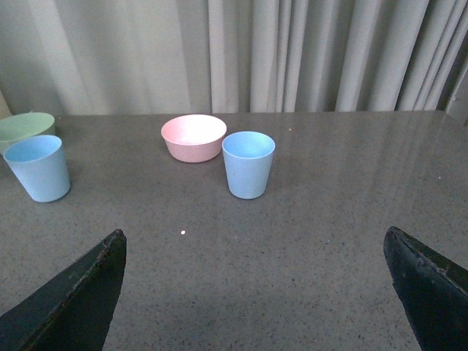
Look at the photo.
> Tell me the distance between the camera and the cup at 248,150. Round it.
20 inches
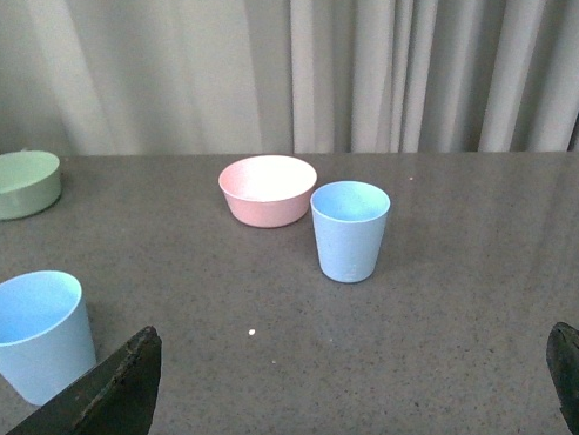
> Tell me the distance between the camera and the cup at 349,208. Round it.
20 inches
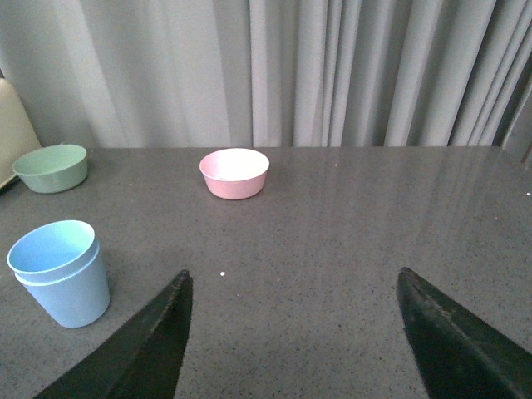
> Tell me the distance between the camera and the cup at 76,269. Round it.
12 inches
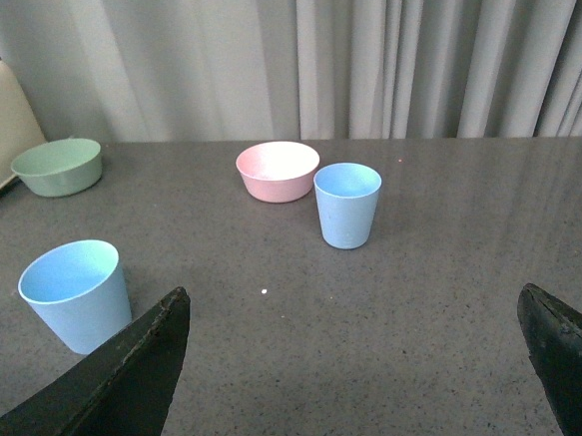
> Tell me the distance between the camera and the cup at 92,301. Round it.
13 inches
